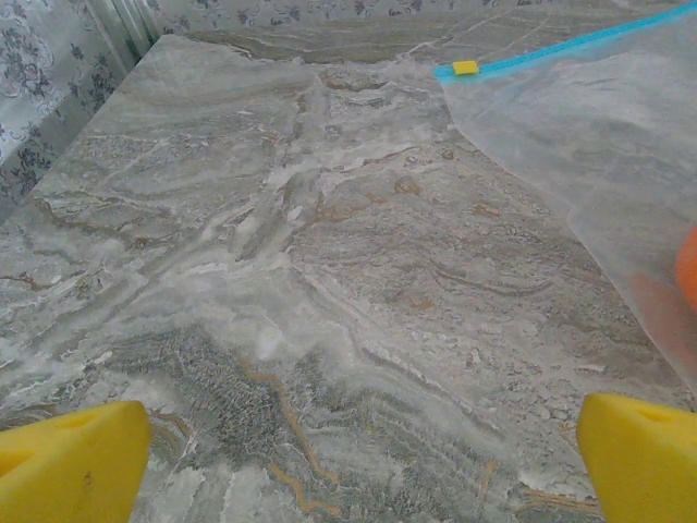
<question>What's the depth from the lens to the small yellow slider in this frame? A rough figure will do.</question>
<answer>I'd estimate 30 cm.</answer>
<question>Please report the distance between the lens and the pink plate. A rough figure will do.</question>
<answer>I don't see any pink plate in this image.</answer>
